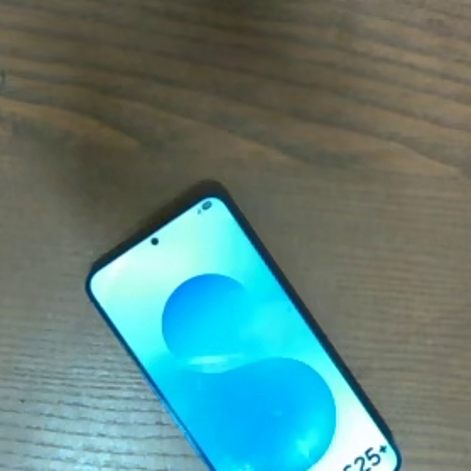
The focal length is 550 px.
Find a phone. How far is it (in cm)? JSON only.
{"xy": [200, 304], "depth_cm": 24.6}
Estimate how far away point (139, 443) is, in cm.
24.8
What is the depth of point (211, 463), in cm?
24.3
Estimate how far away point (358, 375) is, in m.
0.26
